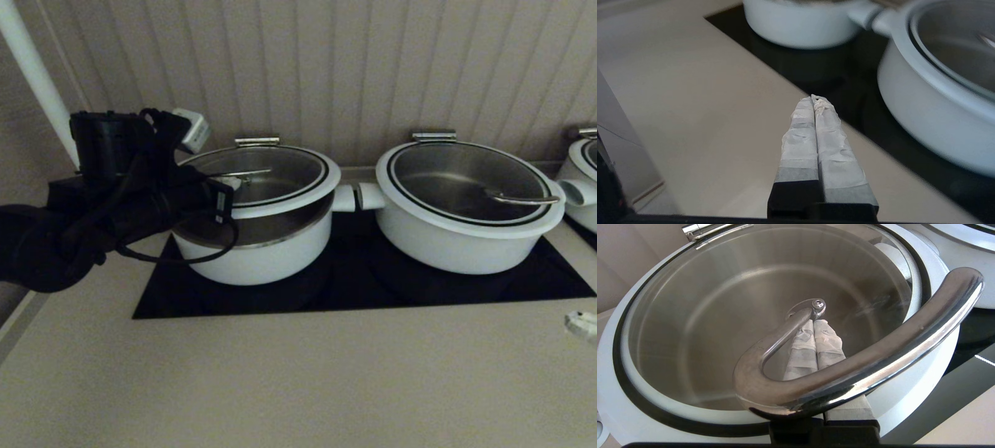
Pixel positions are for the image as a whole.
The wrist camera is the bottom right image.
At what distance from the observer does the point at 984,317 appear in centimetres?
34.5

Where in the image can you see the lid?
(690, 317)

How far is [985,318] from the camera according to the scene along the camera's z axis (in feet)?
1.130

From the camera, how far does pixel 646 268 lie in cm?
37.2

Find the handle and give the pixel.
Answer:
(876, 348)

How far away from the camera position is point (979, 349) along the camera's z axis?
12.60 inches
